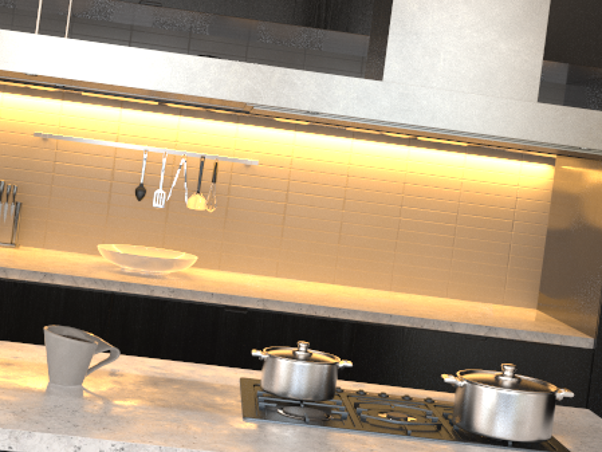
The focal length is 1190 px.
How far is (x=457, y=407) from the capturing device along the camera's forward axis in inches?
119

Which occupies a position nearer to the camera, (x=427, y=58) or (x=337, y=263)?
(x=427, y=58)

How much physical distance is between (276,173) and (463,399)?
3.40 meters

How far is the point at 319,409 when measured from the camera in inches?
122

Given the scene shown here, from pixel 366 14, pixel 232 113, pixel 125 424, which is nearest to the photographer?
pixel 125 424

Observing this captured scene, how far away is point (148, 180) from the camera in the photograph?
6.24m

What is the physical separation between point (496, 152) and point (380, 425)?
3570 mm

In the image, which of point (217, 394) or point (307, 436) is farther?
point (217, 394)

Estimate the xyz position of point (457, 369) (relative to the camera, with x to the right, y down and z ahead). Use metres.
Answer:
(0.71, 0.64, 5.39)

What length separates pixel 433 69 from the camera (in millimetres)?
2815

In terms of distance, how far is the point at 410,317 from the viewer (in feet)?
17.7

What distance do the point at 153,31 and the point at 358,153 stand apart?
1.26 meters

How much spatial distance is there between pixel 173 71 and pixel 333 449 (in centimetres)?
93

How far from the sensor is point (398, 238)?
20.8 feet

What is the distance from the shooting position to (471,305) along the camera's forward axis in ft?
20.4

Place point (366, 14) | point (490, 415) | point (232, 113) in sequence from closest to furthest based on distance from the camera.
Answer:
1. point (490, 415)
2. point (366, 14)
3. point (232, 113)

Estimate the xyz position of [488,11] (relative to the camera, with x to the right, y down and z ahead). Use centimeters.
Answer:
(45, -51, 281)

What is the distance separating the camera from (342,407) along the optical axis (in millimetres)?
3127

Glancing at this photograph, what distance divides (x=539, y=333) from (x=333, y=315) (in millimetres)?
946

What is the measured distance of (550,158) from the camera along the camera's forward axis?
6.38 m

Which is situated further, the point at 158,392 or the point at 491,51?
the point at 158,392

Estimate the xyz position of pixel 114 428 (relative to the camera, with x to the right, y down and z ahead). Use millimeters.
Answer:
(-408, 442, 2635)

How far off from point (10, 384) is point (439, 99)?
1250 mm
